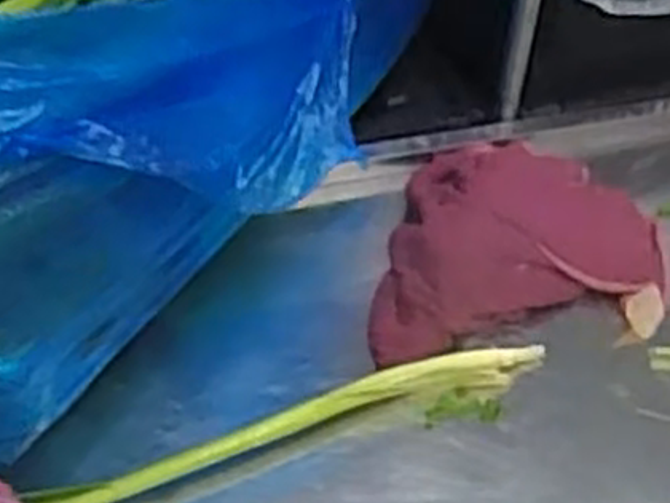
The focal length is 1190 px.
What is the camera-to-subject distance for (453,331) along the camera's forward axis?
78.4cm

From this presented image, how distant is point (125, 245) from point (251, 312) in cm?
18.8

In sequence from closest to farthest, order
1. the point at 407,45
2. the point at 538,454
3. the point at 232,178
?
the point at 232,178, the point at 538,454, the point at 407,45

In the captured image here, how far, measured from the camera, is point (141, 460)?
720 mm

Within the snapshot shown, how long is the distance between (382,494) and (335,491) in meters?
0.028

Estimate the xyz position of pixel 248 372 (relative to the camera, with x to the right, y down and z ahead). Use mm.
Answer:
(-57, 80, 781)

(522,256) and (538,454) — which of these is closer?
(538,454)

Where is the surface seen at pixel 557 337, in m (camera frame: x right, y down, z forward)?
(0.153, 0.059, 0.821)

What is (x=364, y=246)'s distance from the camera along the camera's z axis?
34.17 inches

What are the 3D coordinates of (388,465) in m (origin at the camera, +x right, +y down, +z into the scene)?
(0.033, 0.132, 0.733)

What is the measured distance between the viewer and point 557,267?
0.844 m

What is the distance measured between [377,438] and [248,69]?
24.3cm

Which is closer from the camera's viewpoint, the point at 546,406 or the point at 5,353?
the point at 5,353

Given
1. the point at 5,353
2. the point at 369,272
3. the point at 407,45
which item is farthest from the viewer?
the point at 407,45

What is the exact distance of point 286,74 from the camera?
2.378 feet

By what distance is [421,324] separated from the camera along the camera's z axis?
0.782 meters

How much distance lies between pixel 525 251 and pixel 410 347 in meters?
0.126

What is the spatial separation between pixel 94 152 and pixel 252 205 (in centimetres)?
10.4

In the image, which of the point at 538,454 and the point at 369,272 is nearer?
the point at 538,454

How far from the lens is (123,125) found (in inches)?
25.19

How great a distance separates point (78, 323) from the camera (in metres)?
0.632

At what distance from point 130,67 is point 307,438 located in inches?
10.00

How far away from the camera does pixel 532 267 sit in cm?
83.8
